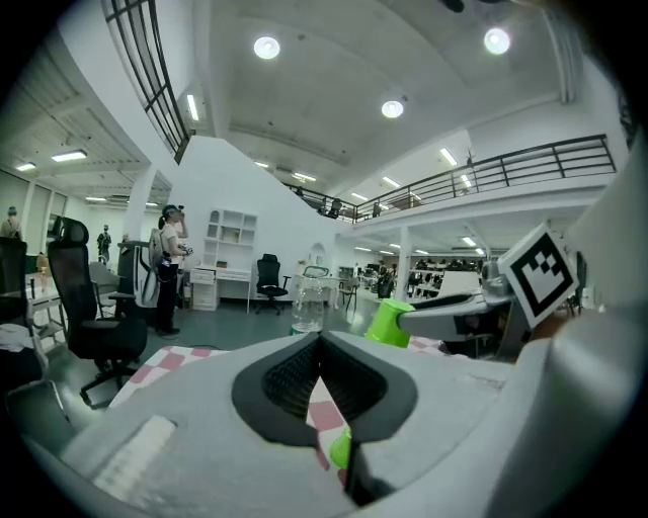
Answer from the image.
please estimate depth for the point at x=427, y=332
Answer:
13.8 cm
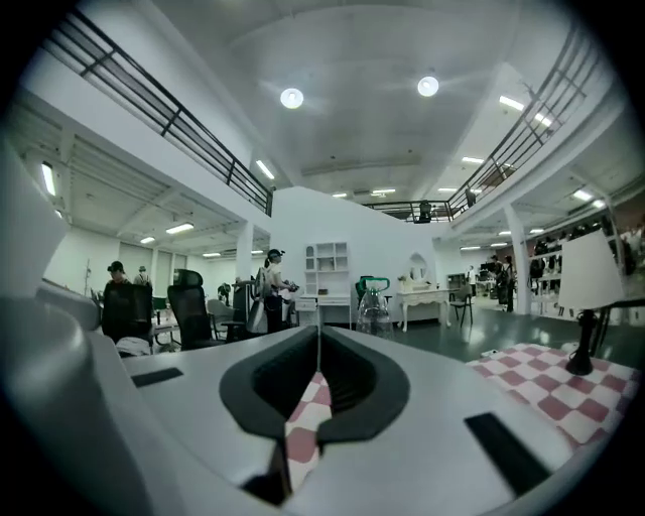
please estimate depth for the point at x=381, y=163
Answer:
571.7 cm
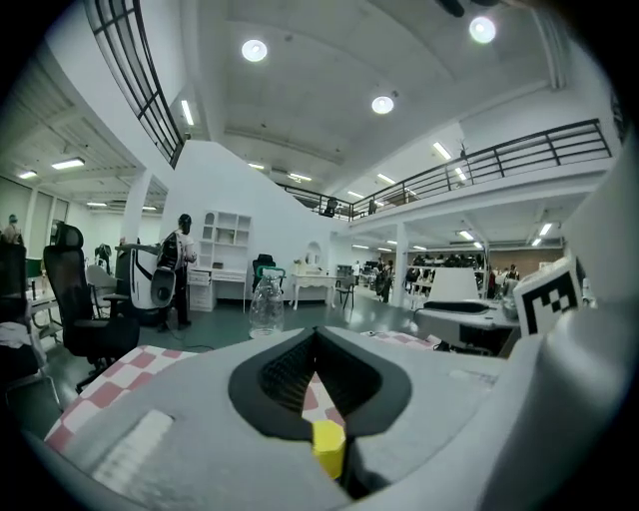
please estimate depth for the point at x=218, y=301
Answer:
281.9 cm
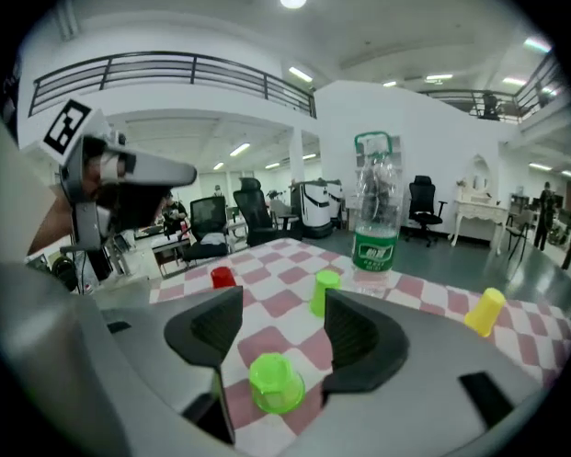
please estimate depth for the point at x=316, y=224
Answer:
254.8 cm
